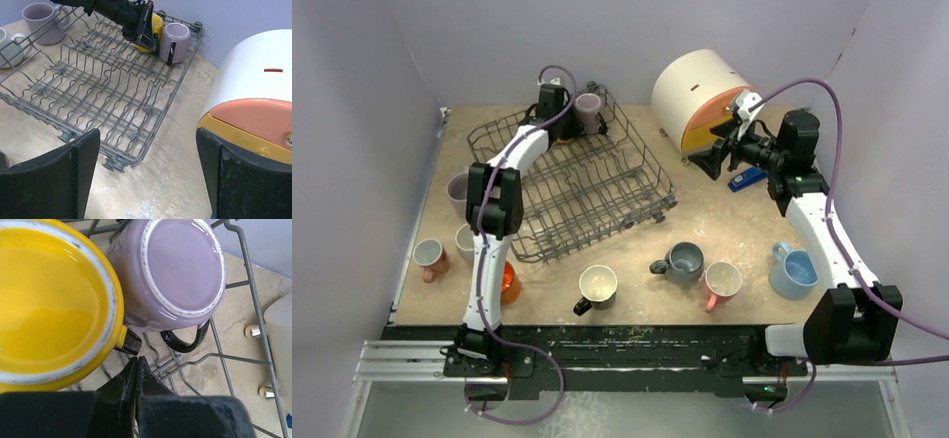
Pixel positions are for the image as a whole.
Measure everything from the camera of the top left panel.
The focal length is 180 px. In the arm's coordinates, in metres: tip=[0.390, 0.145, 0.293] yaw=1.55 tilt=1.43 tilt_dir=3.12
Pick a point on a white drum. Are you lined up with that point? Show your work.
White drum: pixel (255, 77)
Spot straight below the gripper: (142, 184)
Error right in the picture: about 0.156 m
Error up in the picture: about 0.109 m
Picture right, in the arm's axes = (cos(yaw), sin(yaw)) = (cos(1.55), sin(1.55)) = (0.021, 1.000)
Picture up, in the arm's axes = (-sin(yaw), cos(yaw)) = (-1.000, 0.021)
Move = error right * picture right + error up * picture up = 0.156 * (0.021, 1.000) + 0.109 * (-1.000, 0.021) = (-0.106, 0.158) m
New position = tip + move = (0.390, 0.145) + (-0.106, 0.158) = (0.284, 0.303) m
Length of the move = sqrt((-0.106)^2 + 0.158^2) = 0.190 m
Lined up (within 0.02 m)? 0.190 >= 0.02, so no
